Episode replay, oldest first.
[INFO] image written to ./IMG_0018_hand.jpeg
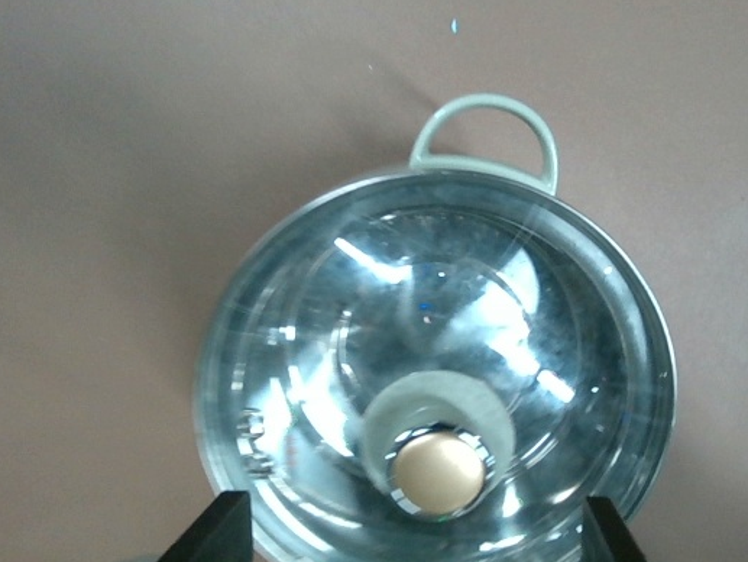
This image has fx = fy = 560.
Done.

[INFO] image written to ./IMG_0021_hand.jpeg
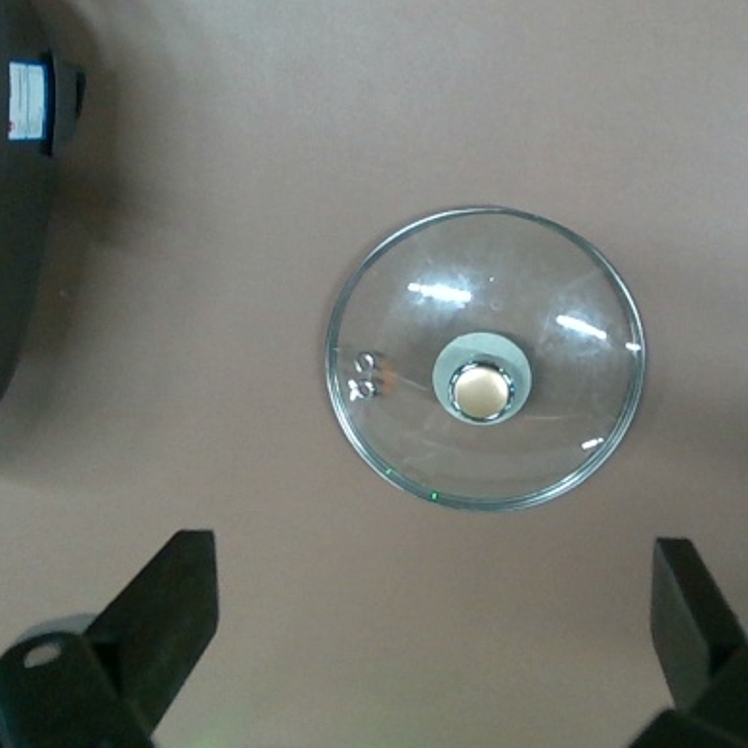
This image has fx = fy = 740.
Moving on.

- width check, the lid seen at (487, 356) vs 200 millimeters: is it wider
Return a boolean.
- true
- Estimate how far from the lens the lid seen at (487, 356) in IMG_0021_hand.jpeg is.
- roughly 523 millimeters
